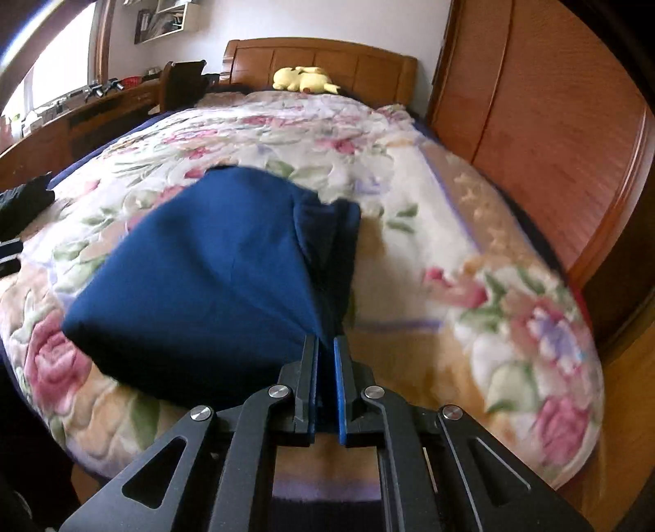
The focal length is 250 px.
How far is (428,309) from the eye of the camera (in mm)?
235

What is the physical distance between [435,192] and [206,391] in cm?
45.2

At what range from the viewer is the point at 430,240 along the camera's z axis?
32.9 centimetres

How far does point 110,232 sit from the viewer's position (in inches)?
10.75

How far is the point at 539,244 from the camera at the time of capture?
0.327m

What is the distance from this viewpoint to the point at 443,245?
31.8 cm

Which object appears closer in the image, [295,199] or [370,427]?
[370,427]

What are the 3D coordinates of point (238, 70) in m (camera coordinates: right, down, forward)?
(-0.633, -1.509, 1.290)

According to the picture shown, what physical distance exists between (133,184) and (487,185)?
2.430ft

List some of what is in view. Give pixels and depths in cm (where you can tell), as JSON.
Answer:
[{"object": "desk", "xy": [62, 123]}, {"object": "garment", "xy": [213, 278], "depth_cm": 16.9}]

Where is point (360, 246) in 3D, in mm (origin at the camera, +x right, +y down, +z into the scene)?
(44, -40, 314)

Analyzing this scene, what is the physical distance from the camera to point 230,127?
0.712 meters

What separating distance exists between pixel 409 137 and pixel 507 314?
58.4cm

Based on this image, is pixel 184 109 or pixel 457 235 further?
pixel 184 109

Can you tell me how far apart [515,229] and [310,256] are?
14.89 inches

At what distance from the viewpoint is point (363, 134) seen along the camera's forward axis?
2.350 feet

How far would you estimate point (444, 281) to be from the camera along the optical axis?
0.267 metres

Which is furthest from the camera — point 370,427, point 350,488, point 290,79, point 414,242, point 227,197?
point 290,79
